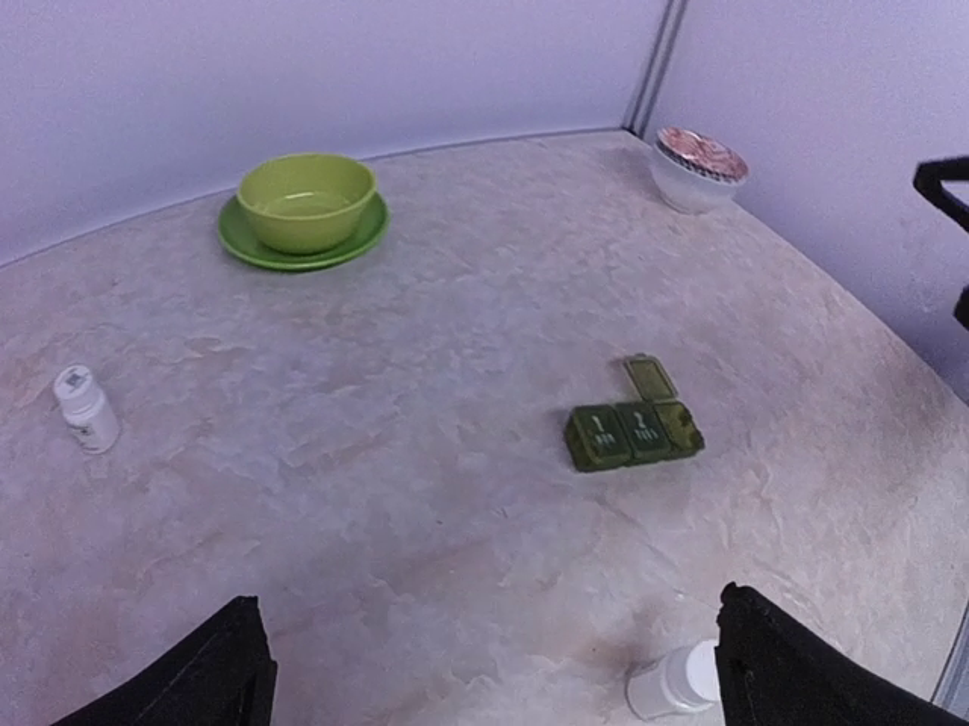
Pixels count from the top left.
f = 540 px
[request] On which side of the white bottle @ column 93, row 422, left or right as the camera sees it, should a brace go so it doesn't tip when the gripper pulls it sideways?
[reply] Right
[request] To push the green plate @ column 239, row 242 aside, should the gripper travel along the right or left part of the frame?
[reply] Left
